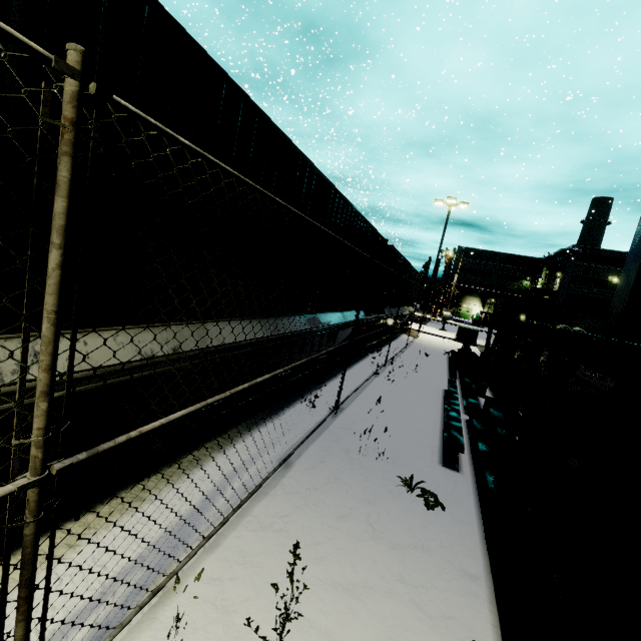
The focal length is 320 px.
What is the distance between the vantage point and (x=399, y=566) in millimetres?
3107

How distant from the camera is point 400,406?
7.57 meters

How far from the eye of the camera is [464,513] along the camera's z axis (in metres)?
4.12

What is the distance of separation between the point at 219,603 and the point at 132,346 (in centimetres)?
210

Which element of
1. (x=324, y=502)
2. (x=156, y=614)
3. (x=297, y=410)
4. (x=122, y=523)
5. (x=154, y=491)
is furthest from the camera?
(x=297, y=410)

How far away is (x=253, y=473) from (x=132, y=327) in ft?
7.50

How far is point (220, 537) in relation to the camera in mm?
3014

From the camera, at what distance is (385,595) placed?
2.78 meters

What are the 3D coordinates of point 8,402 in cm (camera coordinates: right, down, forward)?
(-179, 47, 184)

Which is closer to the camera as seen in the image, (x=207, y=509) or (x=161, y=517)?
(x=161, y=517)

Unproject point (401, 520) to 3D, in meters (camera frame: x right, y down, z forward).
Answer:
(0.94, 2.33, 3.74)

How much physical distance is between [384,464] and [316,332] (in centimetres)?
258

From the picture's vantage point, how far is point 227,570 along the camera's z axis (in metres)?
2.71

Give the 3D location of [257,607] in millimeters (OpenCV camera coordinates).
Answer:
(-480, 2202, 2459)

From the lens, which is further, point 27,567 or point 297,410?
point 297,410

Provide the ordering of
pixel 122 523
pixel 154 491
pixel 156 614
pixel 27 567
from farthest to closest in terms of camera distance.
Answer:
pixel 154 491
pixel 122 523
pixel 156 614
pixel 27 567

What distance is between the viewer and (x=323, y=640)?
234cm

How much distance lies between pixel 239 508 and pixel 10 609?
169 cm

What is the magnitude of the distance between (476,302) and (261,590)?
74201mm

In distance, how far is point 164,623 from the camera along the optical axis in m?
2.23

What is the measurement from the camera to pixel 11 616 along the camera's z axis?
197 cm

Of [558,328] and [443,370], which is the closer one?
[558,328]

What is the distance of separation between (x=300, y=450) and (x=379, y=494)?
1264 millimetres
